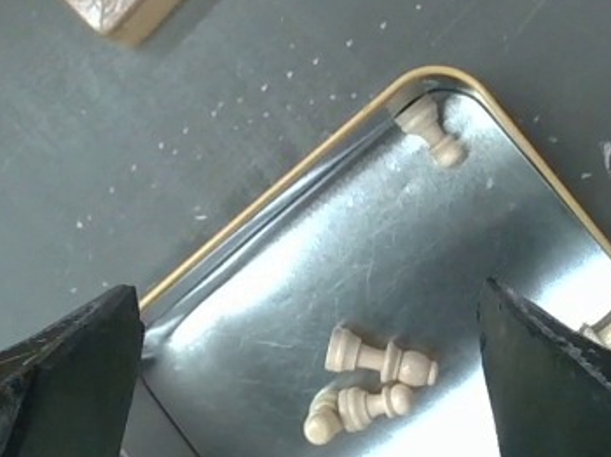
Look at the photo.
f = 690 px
> Which is nearer to us in this shot, the surface at (580, 131) or the surface at (147, 382)? Reply in plain English.
The surface at (580, 131) sits closer.
> How long would a straight line from the surface at (580, 131) to the surface at (498, 91) be, in cm? Reply in plain English.
About 3.4 centimetres.
> Camera-to-surface at (414, 147) range, in cm? Reply in plain English.
It's 26.3 centimetres away.
> Distance of the surface at (566, 58) from the lens, in cm? Reply in plain English.
That's 25.0 centimetres.
